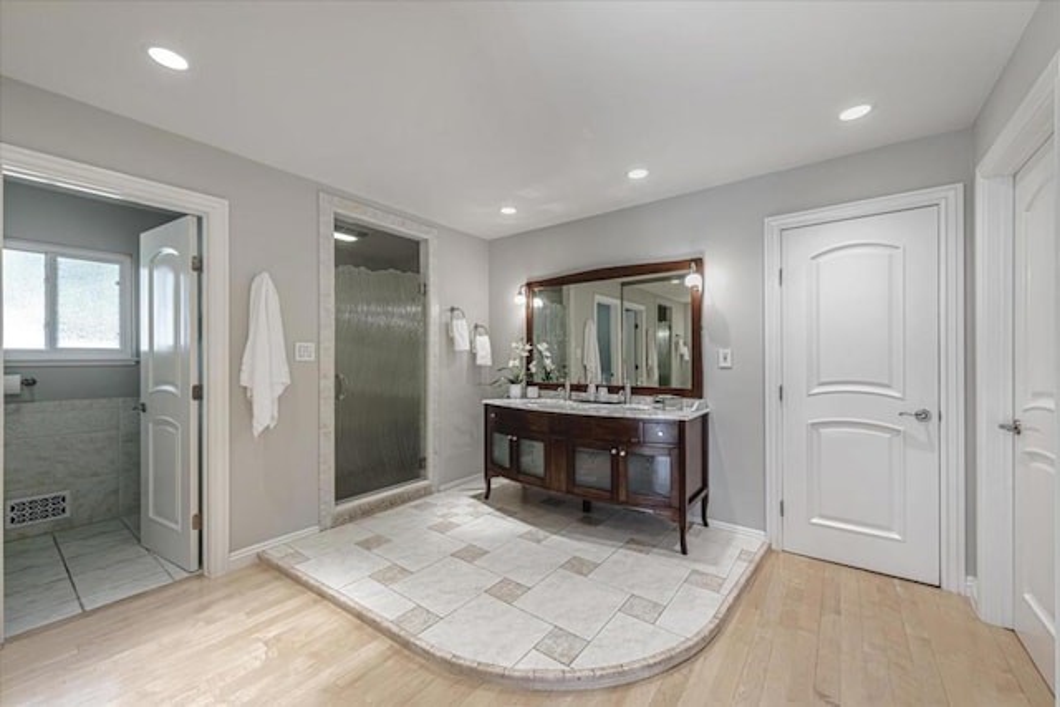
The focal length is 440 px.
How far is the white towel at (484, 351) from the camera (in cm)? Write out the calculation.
Edges: (478, 331), (480, 366)
Actual span ≈ 33.5 cm
Span in the image = sqrt((480 - 478)^2 + (366 - 331)^2) = 35 px
Distance = focal length * actual span / span in the image = 440 * 33.5 / 35 = 421.1 cm
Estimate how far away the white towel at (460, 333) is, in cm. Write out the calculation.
Edges: (458, 315), (461, 351)
Actual span ≈ 32.6 cm
Span in the image = sqrt((461 - 458)^2 + (351 - 315)^2) = 36 px
Distance = focal length * actual span / span in the image = 440 * 32.6 / 36 = 398.4 cm
